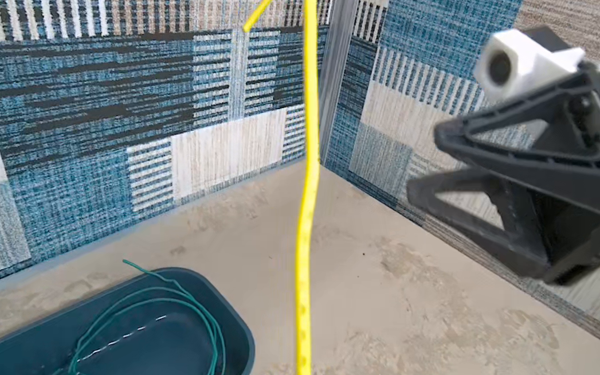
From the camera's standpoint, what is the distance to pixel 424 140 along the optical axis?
2.354 ft

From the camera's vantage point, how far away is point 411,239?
67.0cm

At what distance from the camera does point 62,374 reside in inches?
14.47

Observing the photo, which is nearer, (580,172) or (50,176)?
(580,172)

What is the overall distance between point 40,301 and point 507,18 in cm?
71.6

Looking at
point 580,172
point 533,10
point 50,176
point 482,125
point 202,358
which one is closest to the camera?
point 580,172

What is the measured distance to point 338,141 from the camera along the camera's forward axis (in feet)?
2.837

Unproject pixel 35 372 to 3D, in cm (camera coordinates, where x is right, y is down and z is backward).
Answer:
(-25.2, 16.6, -37.2)

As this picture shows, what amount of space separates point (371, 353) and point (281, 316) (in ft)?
0.399

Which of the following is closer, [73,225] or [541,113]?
[541,113]

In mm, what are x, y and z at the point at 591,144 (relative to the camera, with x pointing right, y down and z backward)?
(130, -18, -168)

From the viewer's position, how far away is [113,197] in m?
0.575

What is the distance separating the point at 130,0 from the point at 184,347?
0.388 meters

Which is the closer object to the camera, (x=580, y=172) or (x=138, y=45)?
(x=580, y=172)

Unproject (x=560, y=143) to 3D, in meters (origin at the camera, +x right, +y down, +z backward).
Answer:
(0.126, -0.020, -0.182)

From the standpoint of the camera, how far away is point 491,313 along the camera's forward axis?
55.5 cm

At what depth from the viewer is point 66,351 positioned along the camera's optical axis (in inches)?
15.27

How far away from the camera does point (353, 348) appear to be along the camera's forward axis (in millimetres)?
471

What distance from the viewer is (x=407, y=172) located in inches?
30.03

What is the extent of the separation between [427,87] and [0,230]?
66.1 cm

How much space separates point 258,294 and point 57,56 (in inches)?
13.95

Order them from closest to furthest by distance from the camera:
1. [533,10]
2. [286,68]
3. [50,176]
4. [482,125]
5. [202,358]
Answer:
[482,125], [202,358], [50,176], [533,10], [286,68]

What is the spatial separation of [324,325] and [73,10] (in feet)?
1.481
